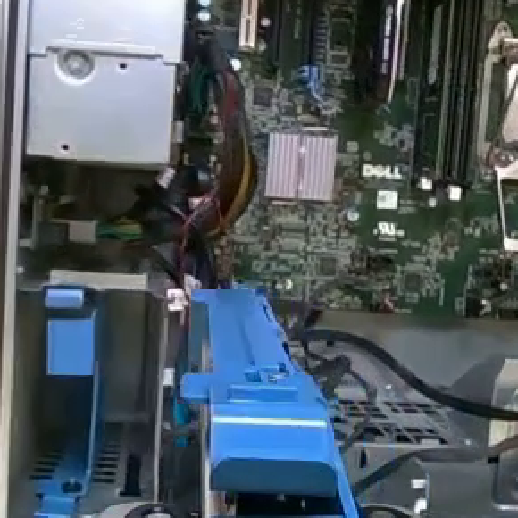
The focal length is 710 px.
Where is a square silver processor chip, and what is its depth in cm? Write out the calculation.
Pixel: (300, 158)
Endpoints: (267, 164), (335, 167)
Span in the image = sqrt((335 - 267)^2 + (167 - 164)^2) = 68 px
True span: about 4.4 cm
Depth = focal length * true span / span in the image = 710 * 4.4 / 68 = 45.9 cm
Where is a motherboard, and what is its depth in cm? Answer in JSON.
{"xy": [447, 36], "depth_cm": 46.1}
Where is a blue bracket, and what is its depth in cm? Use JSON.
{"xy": [74, 313], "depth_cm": 32.6}
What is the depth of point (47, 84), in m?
0.310
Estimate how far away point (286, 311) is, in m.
0.475
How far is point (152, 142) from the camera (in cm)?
31.4
